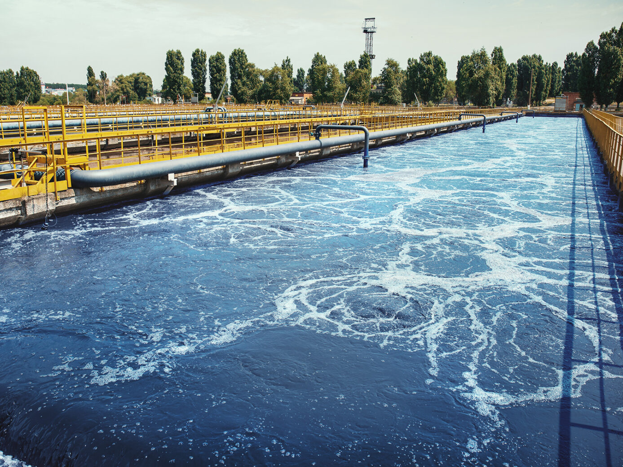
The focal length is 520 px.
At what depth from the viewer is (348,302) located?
7.62 meters

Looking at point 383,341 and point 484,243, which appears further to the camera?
point 484,243

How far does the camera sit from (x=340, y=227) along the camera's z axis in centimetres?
1188

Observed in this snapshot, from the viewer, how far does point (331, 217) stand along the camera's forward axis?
1291cm

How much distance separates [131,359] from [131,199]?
945 centimetres

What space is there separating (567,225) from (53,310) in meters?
10.8

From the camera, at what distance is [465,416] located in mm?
5143

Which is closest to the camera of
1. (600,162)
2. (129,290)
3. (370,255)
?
(129,290)

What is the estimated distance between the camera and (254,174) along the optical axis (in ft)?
65.7

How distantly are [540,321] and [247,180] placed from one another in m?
13.0

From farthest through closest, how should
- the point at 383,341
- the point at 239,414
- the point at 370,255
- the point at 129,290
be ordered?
the point at 370,255, the point at 129,290, the point at 383,341, the point at 239,414

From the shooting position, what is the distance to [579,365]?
600 centimetres

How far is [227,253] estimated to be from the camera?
32.4 feet

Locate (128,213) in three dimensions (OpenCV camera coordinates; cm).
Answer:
(-465, -50, 1311)

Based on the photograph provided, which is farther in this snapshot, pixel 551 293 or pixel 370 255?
pixel 370 255

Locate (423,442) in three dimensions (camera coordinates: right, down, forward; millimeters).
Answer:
(1013, 1891, 4774)

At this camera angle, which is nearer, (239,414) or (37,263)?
(239,414)

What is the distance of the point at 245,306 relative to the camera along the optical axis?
24.4 ft

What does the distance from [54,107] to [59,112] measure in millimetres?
1329

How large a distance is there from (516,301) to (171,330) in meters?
4.93

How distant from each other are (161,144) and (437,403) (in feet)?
76.2

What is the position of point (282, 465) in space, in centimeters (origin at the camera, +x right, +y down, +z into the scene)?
(-25, 198, 446)

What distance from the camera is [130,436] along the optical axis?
4.73 metres
